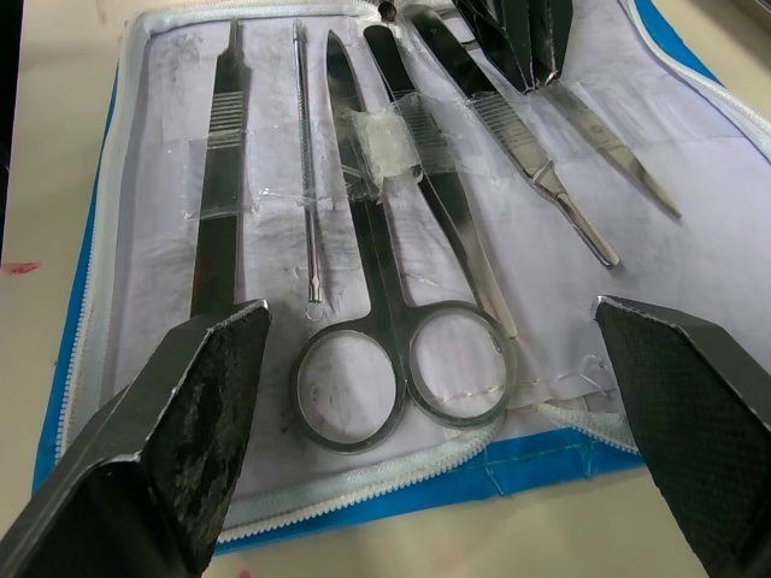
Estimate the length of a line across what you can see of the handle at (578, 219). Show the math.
Real span ≈ 2.3 cm
Endpoints: (559, 195), (614, 265)
Apparent span = √((614 − 559)² + (265 − 195)²) = 89 px
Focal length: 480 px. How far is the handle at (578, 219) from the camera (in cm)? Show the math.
Depth = focal length × real span / apparent span = 480 × 2.3 / 89 = 12.4 cm
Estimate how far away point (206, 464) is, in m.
0.066
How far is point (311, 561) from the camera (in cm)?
8.4
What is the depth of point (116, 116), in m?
0.138
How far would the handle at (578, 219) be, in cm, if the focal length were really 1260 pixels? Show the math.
Depth = focal length × real span / apparent span = 1260 × 2.3 / 89 = 32.6 cm
